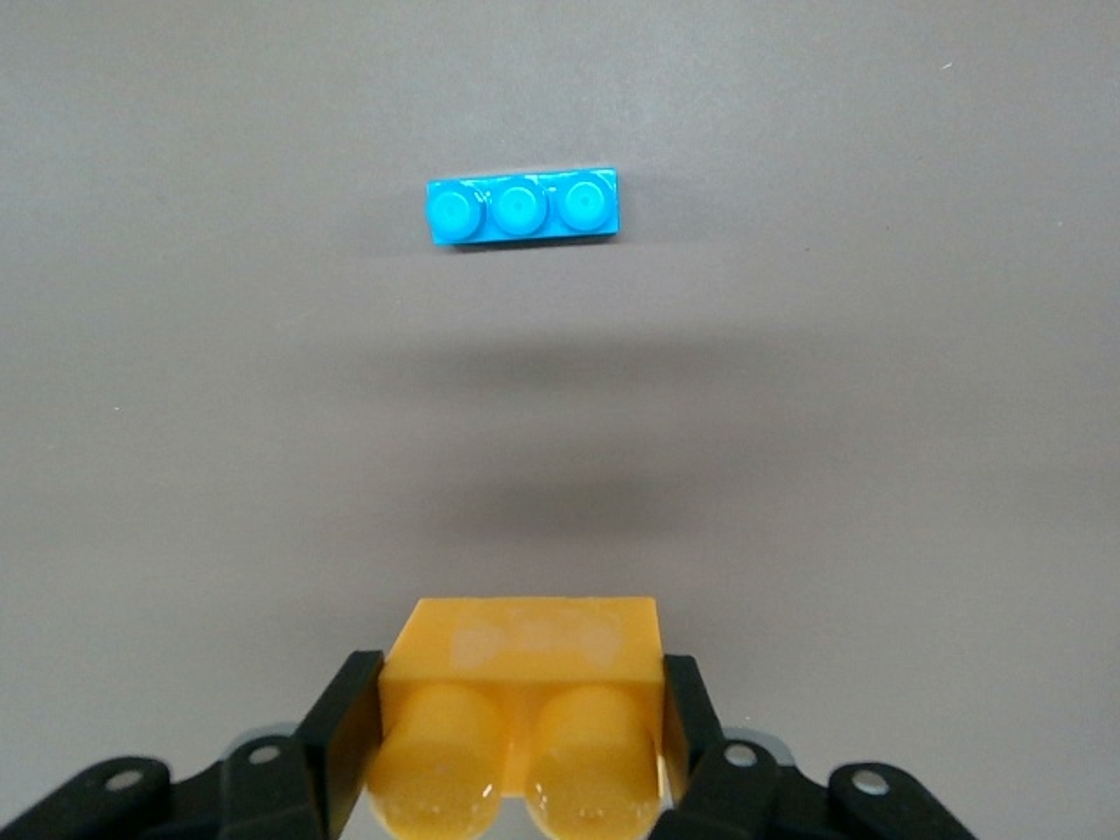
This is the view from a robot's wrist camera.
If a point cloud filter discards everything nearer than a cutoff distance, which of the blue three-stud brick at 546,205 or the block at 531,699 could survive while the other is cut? the blue three-stud brick
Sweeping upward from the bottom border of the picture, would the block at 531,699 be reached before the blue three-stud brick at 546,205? yes
